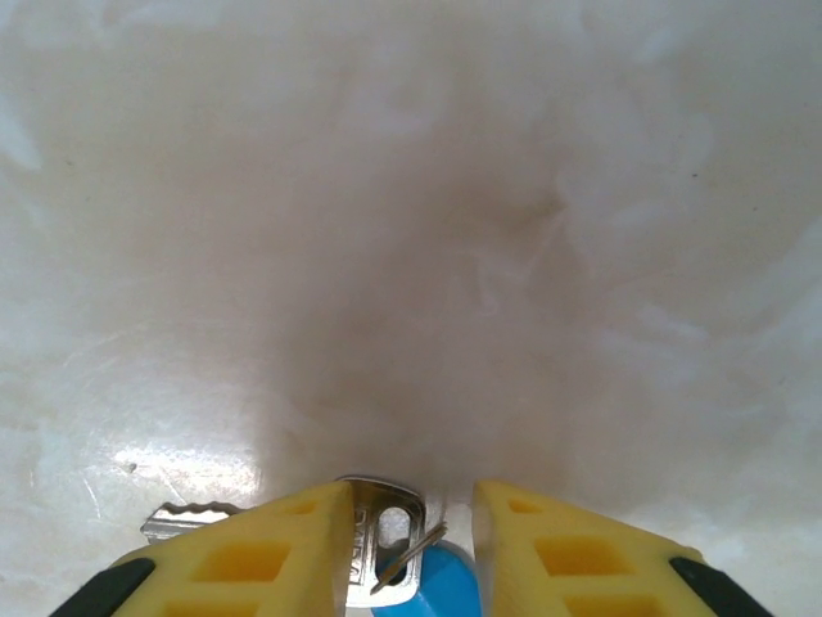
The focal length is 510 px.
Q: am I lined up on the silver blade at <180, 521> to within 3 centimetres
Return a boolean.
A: False
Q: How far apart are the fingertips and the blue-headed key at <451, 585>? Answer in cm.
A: Approx. 2.1 centimetres.
